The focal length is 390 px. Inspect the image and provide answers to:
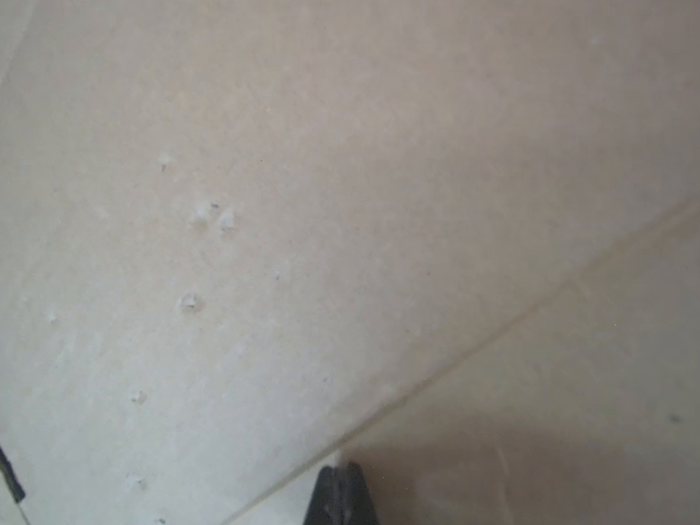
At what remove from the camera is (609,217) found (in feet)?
0.24

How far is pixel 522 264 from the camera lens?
0.08 m

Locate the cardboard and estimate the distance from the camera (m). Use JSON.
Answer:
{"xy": [351, 164], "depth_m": 0.089}

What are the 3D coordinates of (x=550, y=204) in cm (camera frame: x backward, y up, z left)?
(-7.5, 1.0, -3.8)

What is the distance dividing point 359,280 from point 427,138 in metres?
0.03

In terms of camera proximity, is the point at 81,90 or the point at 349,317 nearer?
the point at 349,317

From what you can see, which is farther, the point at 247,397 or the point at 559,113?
the point at 247,397

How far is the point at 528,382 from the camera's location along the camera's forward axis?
7.9 cm

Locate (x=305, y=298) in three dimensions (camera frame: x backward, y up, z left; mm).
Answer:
(-96, -8, 11)

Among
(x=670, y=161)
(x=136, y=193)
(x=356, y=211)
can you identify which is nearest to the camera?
(x=670, y=161)

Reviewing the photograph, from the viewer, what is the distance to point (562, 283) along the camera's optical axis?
0.08m

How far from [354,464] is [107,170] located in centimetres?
10.5

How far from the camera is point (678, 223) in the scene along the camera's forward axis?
69 mm

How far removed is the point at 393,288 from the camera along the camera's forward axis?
0.09 m

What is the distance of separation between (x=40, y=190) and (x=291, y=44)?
0.10m

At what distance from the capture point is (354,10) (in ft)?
0.28

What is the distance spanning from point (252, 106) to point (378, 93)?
0.03 meters

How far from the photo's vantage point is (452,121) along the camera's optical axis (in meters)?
0.08
